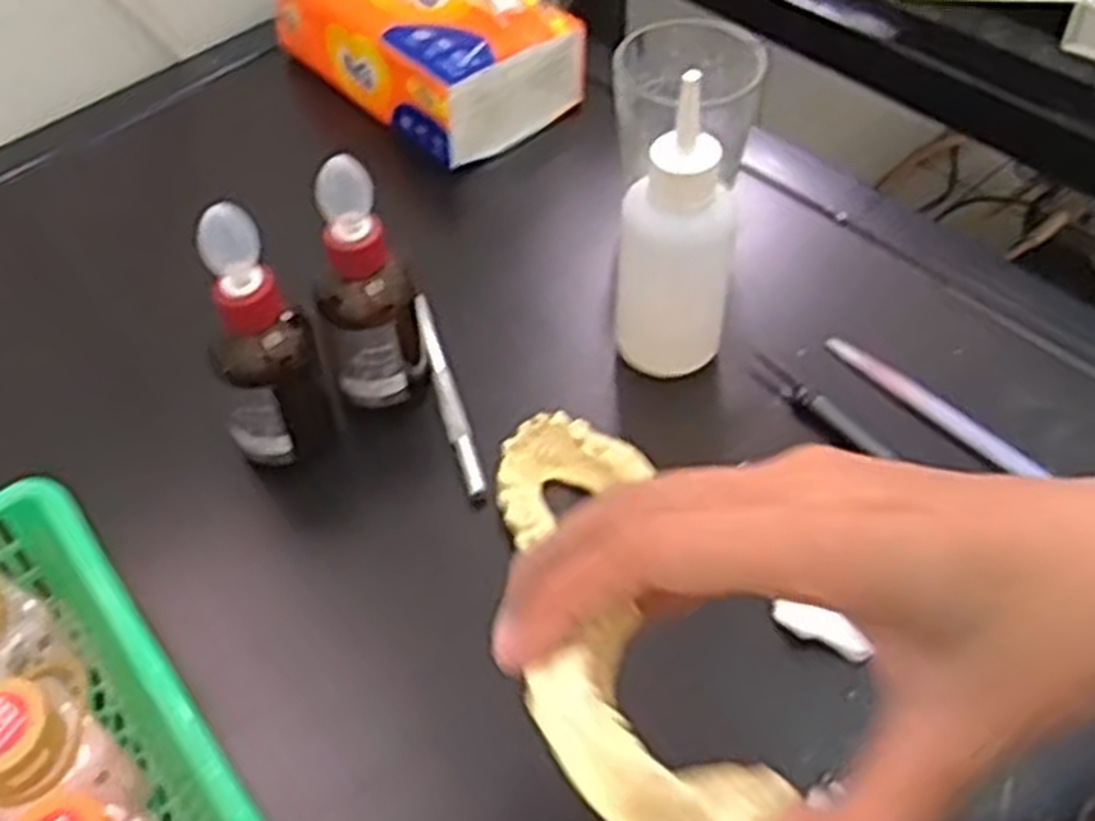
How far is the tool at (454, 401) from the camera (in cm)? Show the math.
Edge pixels: (414, 299), (482, 504)
Actual span across the line of sight ≈ 9.6 cm
Apparent span = √((482 − 414)² + (504 − 299)²) = 216 px
Focal length ≈ 1090 px
Distance = focal length × actual span ÷ apparent span = 1090 × 9.6 ÷ 216 = 48.4 cm
